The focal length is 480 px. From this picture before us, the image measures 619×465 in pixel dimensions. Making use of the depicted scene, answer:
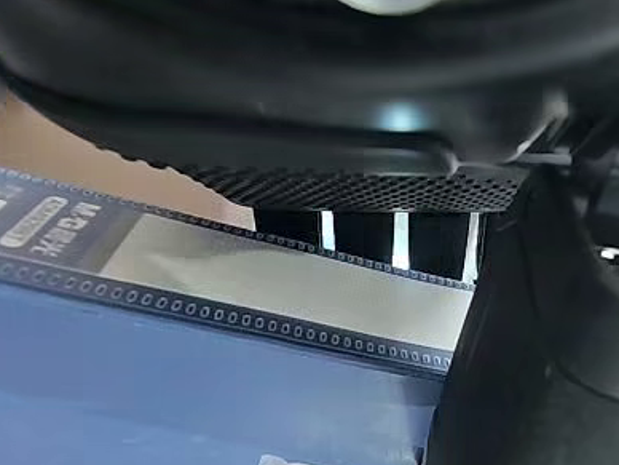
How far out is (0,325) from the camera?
0.357 feet

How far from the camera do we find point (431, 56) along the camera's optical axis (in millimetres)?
51

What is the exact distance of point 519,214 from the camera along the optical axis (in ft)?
0.204

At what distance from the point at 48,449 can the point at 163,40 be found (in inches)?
4.53

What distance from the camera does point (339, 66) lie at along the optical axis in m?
0.055

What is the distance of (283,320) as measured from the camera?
0.096m

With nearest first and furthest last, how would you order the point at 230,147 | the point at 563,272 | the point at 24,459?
1. the point at 563,272
2. the point at 230,147
3. the point at 24,459

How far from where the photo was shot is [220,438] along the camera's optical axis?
0.109 metres

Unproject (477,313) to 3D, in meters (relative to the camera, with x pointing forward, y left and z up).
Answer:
(0.066, -0.024, -0.012)

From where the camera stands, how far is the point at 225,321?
0.317ft

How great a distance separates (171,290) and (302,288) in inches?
0.99

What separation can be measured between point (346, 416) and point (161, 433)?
0.047m

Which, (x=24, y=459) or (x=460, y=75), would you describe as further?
(x=24, y=459)

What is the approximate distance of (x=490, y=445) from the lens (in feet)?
0.191

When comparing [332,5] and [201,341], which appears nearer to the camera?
[332,5]

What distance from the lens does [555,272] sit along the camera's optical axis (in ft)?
0.159

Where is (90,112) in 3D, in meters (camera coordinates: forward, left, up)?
(0.068, 0.026, 0.014)

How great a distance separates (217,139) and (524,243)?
4.2 centimetres

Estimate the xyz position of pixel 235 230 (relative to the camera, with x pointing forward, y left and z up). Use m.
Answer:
(0.115, 0.016, 0.000)

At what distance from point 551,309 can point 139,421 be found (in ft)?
0.325

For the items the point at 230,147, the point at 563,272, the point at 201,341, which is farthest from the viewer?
the point at 201,341

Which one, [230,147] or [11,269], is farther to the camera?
[11,269]

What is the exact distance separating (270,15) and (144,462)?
110 mm
